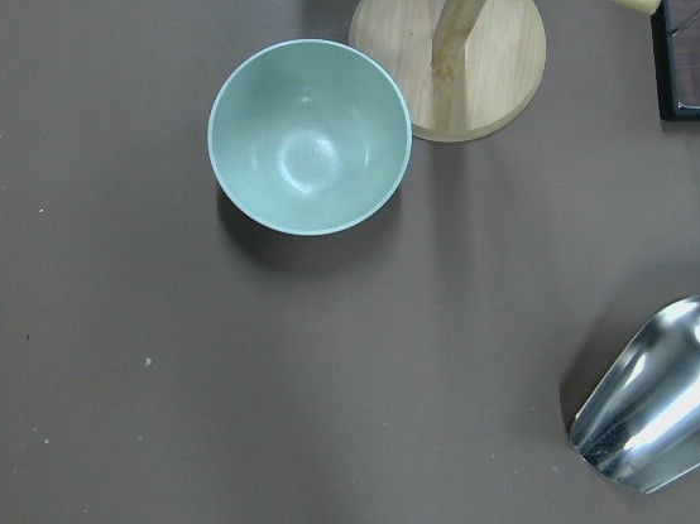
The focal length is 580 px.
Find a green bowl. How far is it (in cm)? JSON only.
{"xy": [308, 134], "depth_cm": 43.4}
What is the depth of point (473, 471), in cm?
40.6
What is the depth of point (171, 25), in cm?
45.9
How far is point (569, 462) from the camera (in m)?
0.407
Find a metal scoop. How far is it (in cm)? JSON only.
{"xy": [667, 393], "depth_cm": 39.8}
